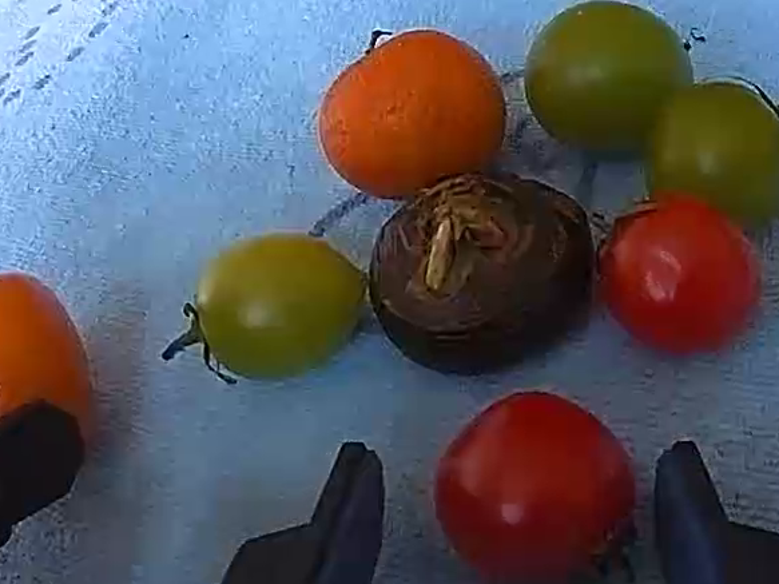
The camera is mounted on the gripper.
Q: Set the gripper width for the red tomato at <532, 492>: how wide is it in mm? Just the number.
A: 28
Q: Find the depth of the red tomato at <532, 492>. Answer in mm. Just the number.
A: 110
